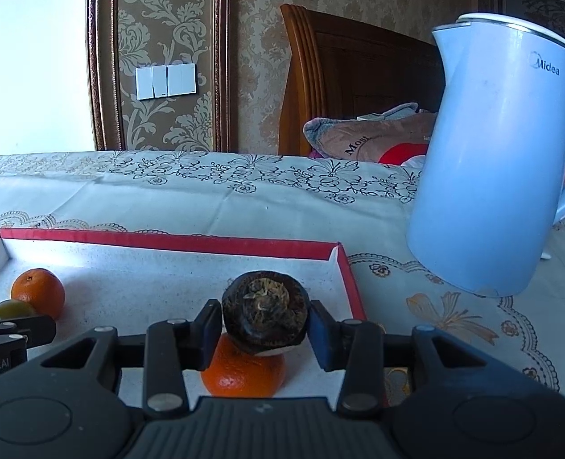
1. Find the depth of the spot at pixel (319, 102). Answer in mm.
1075
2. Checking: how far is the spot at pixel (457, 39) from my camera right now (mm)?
213
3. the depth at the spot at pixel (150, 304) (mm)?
223
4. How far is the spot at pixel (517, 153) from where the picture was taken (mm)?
209
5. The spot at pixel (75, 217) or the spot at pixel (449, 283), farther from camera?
spot at pixel (75, 217)
